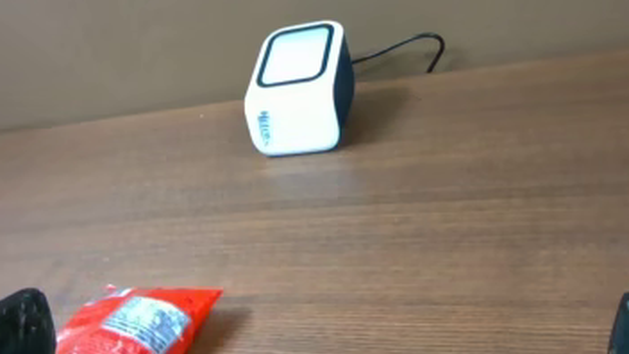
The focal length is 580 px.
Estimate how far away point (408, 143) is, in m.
0.51
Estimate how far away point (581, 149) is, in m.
0.43
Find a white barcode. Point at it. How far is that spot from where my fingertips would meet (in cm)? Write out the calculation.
Where the fingertips would meet: at (331, 318), depth ~ 9.5 cm
White barcode: at (145, 320), depth ~ 33.7 cm
Forward = object depth - fingertip depth = 33.7 - 9.5 = 24.2 cm
Right of the fingertips ~ -10.9 cm
Down from the fingertips ~ 9.1 cm
Total distance = sqrt(forward**2 + right**2 + down**2) = sqrt(24.2**2 + (-10.9)**2 + 9.1**2) = 28.1 cm
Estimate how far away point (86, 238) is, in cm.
51.0
